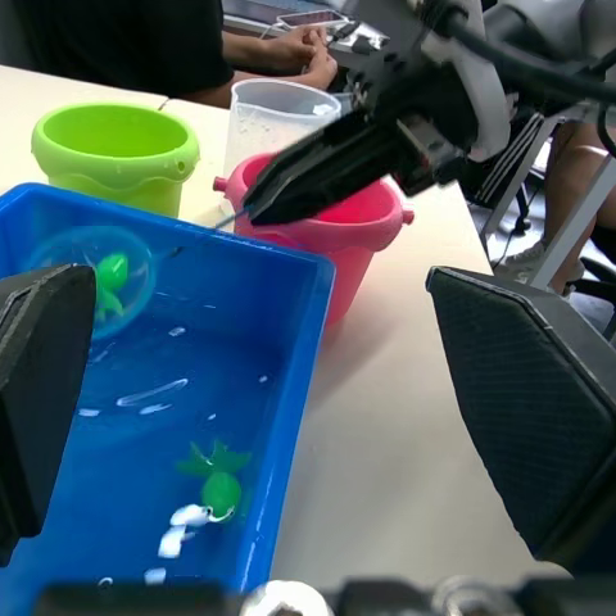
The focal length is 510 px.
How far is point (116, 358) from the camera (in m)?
0.272
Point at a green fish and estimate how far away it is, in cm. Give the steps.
Pixel: (220, 488)
Opposite edges: (177, 464), (241, 490)
Span in the image = √((241 - 177)² + (490 - 464)²) = 69 px
Actual span ≈ 3.1 cm
Depth = focal length · actual span / span in the image = 510 · 3.1 / 69 = 22.9 cm
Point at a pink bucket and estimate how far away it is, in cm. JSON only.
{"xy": [366, 236], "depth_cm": 22.1}
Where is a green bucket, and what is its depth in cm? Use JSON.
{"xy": [117, 167], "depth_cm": 28.4}
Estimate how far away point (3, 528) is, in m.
0.065
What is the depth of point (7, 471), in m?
0.062
